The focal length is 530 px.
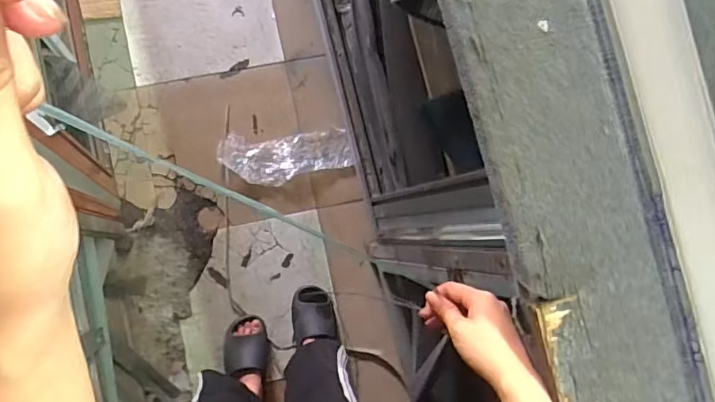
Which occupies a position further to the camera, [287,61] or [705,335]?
[287,61]

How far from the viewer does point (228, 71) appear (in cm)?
146.8

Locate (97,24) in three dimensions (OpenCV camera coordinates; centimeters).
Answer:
(-73.3, -49.7, 137.6)

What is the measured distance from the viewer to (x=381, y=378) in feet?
4.782

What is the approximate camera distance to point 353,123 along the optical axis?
138.4 cm

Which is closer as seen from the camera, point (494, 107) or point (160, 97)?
point (494, 107)

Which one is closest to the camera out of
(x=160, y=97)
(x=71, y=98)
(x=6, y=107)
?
(x=6, y=107)

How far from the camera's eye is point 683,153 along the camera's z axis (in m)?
0.508

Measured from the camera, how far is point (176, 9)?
1.450 metres

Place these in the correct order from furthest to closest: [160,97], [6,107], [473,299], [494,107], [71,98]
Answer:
[160,97]
[71,98]
[473,299]
[494,107]
[6,107]

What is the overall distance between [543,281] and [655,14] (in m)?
0.263

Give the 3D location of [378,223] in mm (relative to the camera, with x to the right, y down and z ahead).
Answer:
(44, 55, 1312)

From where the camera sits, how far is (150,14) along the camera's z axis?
1.431 m

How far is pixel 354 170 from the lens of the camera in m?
1.433

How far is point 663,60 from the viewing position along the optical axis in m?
0.510

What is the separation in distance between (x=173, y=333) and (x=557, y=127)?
45.68 inches

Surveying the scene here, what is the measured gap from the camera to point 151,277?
1.351 m

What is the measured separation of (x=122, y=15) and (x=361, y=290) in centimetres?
103.7

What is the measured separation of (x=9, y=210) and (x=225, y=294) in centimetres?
131.6

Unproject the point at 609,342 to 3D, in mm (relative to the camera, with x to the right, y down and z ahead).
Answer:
(212, 122, 499)

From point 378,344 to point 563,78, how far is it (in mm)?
1096

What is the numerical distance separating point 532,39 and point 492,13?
0.141ft

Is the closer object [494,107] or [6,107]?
[6,107]
